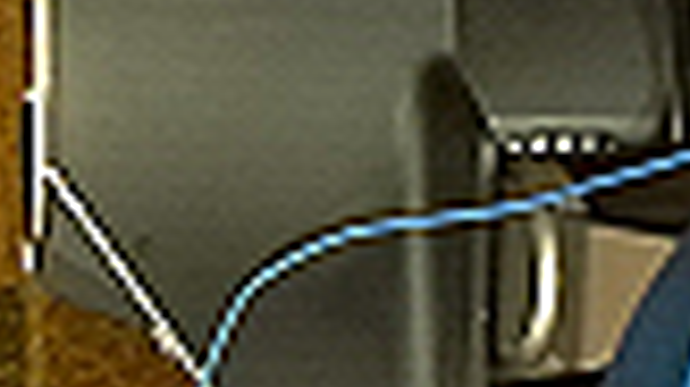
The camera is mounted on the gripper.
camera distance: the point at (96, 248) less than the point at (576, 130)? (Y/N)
Y

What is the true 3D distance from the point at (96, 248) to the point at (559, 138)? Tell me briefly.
Around 28.4 centimeters.

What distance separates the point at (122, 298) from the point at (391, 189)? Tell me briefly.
15.6 centimeters

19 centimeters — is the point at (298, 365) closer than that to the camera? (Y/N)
N

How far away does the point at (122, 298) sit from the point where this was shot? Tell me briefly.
About 43.0 centimeters.

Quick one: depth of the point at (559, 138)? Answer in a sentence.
The depth is 48.7 centimeters.

